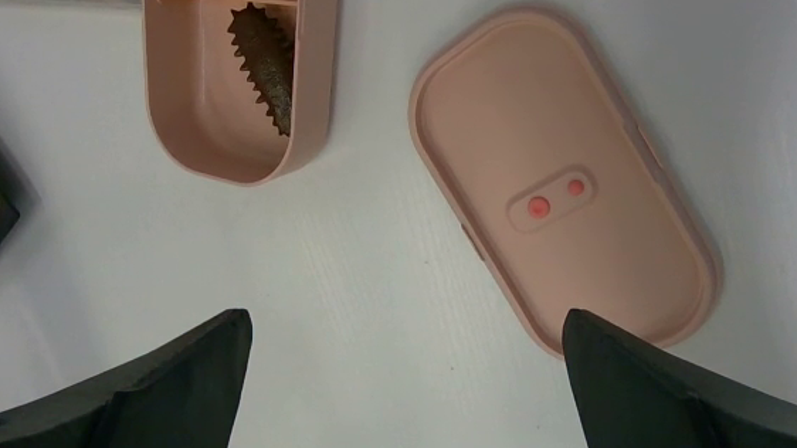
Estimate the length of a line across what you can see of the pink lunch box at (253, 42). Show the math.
Real size ≈ 10.9 cm
Endpoints: (143, 42), (336, 42)
Size in the image = 336 - 143 = 193 px
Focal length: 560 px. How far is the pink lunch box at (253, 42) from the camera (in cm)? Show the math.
Depth = focal length × real size / size in the image = 560 × 10.9 / 193 = 31.6 cm
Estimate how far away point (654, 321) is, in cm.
28.0
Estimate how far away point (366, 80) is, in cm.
30.6
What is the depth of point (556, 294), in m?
0.297
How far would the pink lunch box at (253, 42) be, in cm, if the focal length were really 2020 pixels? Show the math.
Depth = focal length × real size / size in the image = 2020 × 10.9 / 193 = 114.1 cm
